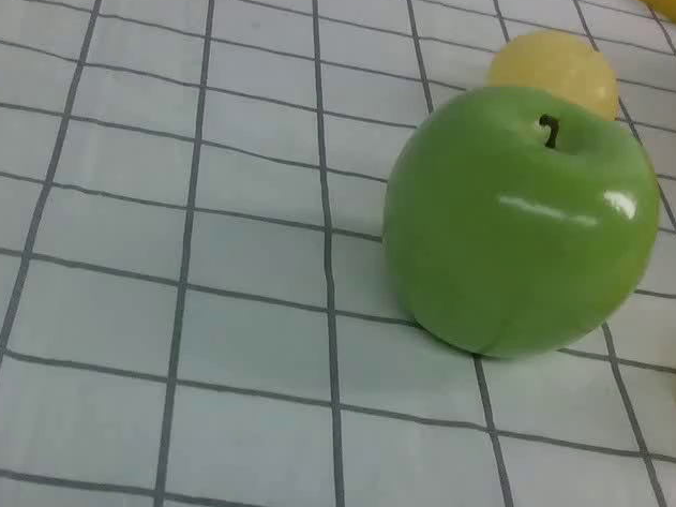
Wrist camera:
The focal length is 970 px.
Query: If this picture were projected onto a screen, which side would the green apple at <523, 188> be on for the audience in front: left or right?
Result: right
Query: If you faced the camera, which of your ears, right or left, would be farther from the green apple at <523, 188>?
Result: right
